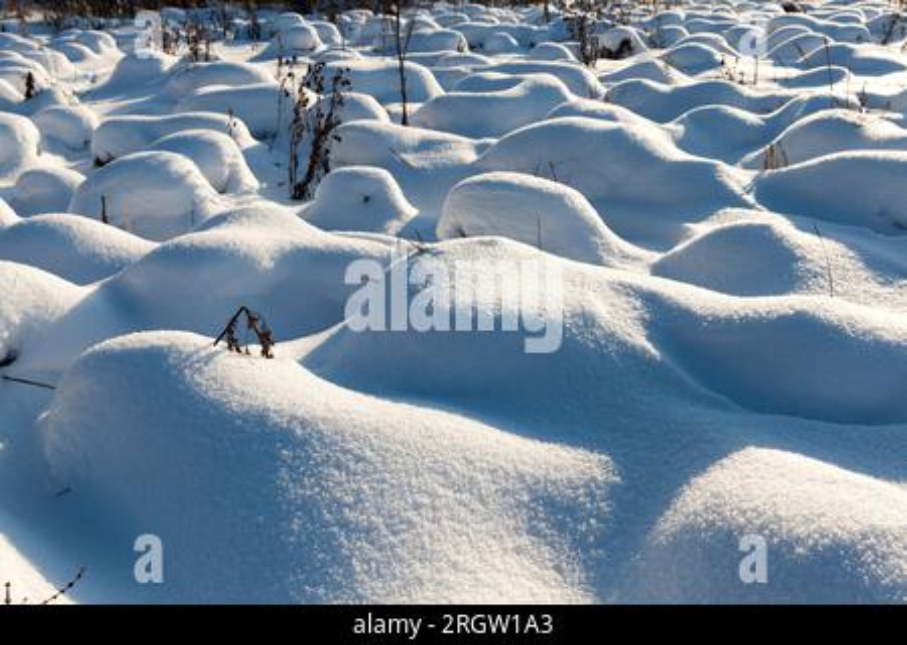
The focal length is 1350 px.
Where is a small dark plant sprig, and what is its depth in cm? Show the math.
Location: (315, 127)
Edge pixels: (301, 198), (323, 63)
Apparent size = sqrt((323 - 301)^2 + (198 - 63)^2) = 137 px
Physical size ≈ 42.1 cm
Distance = focal length * physical size / apparent size = 1350 * 42.1 / 137 = 414.9 cm
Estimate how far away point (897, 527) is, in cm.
209.6
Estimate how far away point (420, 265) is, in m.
2.667
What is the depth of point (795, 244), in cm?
295.5
